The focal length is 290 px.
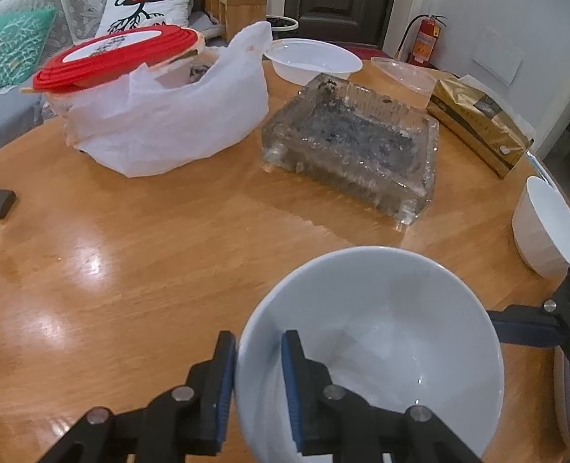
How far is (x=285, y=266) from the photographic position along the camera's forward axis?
0.205 metres

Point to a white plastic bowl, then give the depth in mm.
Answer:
[313, 60], 406 mm

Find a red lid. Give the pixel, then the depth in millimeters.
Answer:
(116,58), 163 millimeters

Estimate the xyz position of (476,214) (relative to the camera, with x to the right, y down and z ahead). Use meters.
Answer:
(0.213, -0.025, 0.265)

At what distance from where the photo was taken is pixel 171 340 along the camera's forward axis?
16.6 centimetres

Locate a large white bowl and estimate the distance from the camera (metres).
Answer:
(376, 360), 0.143 metres

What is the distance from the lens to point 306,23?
5.118 feet

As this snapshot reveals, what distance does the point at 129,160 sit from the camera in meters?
0.199

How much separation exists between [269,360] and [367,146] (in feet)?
0.805

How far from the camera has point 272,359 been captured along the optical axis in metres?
0.116

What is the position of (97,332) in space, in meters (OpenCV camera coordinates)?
(-0.132, 0.069, 0.160)

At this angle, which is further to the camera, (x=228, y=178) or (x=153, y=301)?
(x=228, y=178)

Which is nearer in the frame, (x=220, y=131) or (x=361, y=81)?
(x=220, y=131)

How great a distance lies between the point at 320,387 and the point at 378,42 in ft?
8.027

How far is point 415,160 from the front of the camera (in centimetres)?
25.6

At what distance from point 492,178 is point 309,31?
6.082ft

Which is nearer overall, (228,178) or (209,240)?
(209,240)

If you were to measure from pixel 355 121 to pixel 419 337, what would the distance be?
0.252 meters

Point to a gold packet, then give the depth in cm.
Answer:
(479, 123), 30.4 cm

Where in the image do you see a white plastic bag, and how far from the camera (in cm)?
(167, 123), 19.3 cm

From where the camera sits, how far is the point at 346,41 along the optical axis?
1.754 m

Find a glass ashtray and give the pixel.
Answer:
(353, 146)

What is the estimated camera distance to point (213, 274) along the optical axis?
0.642ft
